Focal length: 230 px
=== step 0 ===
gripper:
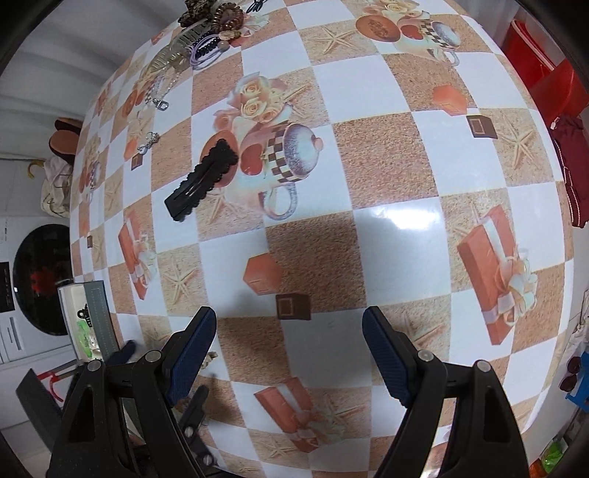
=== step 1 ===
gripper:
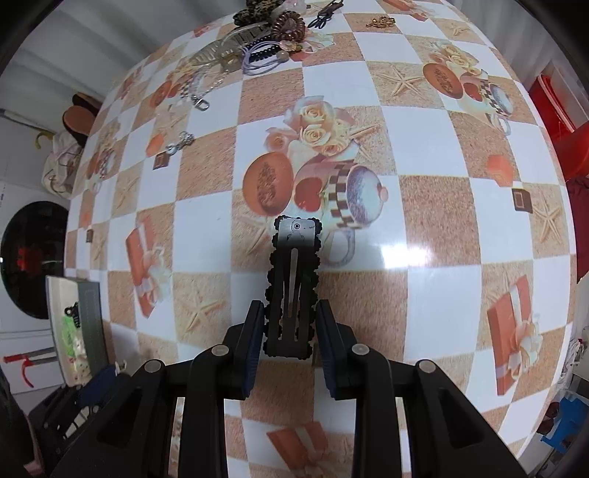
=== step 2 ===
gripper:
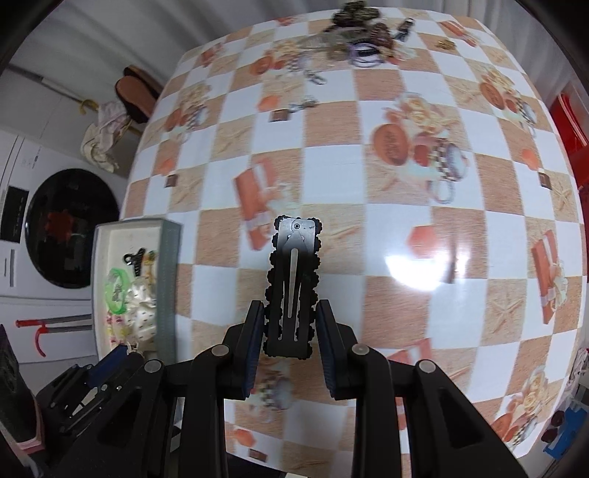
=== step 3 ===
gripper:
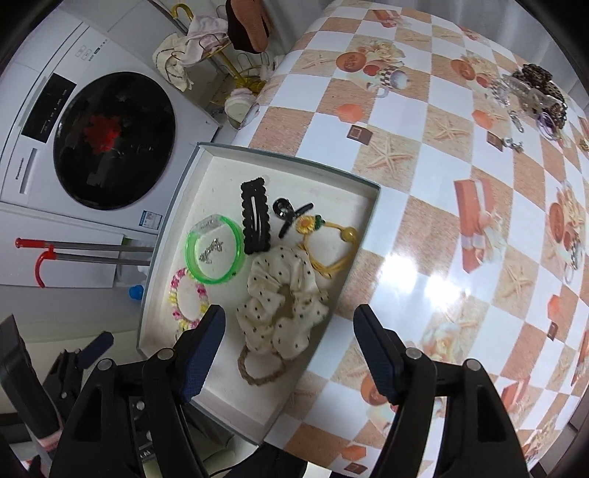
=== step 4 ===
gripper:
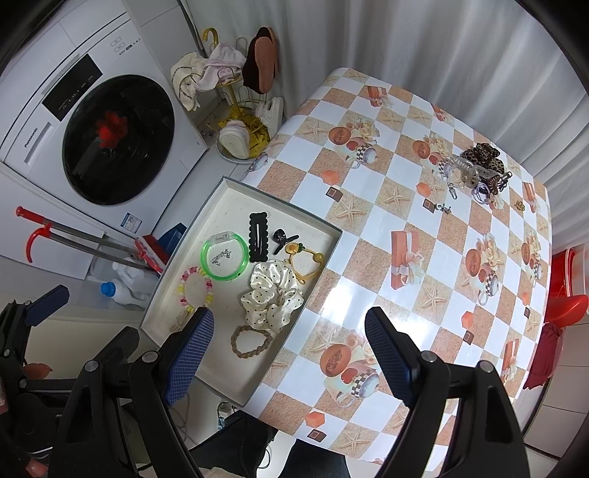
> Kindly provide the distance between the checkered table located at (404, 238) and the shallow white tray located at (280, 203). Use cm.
The 3D distance between the checkered table located at (404, 238) and the shallow white tray located at (280, 203) comes to 20.8 centimeters.
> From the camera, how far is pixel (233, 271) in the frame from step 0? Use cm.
Pixel (233, 271) in the frame from step 0 has a depth from the camera of 17.6 centimeters.
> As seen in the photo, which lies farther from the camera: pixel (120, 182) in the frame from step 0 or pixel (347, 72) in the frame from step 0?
Given pixel (120, 182) in the frame from step 0 and pixel (347, 72) in the frame from step 0, the farther one from the lens is pixel (120, 182) in the frame from step 0.
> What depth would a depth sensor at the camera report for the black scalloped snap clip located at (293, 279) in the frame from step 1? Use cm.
The black scalloped snap clip located at (293, 279) in the frame from step 1 appears at a camera distance of 12.1 centimeters.
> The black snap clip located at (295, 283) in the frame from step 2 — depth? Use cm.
The black snap clip located at (295, 283) in the frame from step 2 sits 12.0 centimeters from the camera.
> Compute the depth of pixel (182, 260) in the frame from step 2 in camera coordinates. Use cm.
The distance from the camera to pixel (182, 260) in the frame from step 2 is 26.3 centimeters.
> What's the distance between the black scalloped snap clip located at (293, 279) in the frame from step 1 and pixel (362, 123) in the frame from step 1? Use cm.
The Euclidean distance from the black scalloped snap clip located at (293, 279) in the frame from step 1 to pixel (362, 123) in the frame from step 1 measures 13.2 centimeters.
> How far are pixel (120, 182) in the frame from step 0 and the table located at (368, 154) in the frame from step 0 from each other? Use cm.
The table located at (368, 154) in the frame from step 0 lies at a distance from pixel (120, 182) in the frame from step 0 of about 29.3 centimeters.
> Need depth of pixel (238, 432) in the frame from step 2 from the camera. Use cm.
Pixel (238, 432) in the frame from step 2 appears at a camera distance of 21.2 centimeters.
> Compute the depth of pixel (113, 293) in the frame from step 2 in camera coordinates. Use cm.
The z-distance from the camera to pixel (113, 293) in the frame from step 2 is 30.2 centimeters.
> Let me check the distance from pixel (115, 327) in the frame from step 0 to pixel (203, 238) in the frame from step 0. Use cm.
The 3D distance between pixel (115, 327) in the frame from step 0 and pixel (203, 238) in the frame from step 0 comes to 23.7 centimeters.
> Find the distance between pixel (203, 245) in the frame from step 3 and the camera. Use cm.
The image puts pixel (203, 245) in the frame from step 3 at a depth of 25.2 centimeters.
